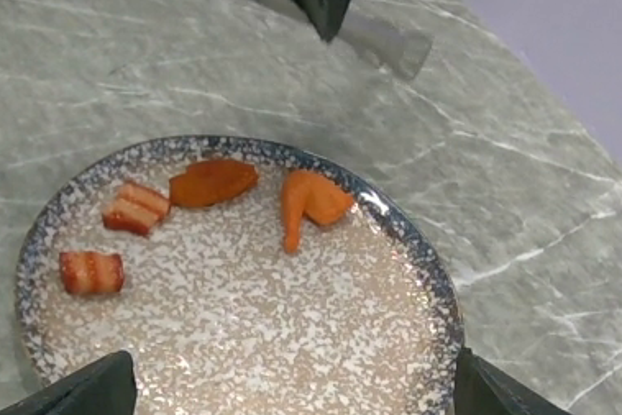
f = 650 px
> Tell me the sideways distance I'd have to cover to line up with the speckled plate at x=253, y=310.
1. 3 cm right
2. 3 cm left
2
> How far away does the speckled plate at x=253, y=310 sit from the point where this was shot?
1. 136 cm
2. 74 cm
3. 40 cm
4. 251 cm
3
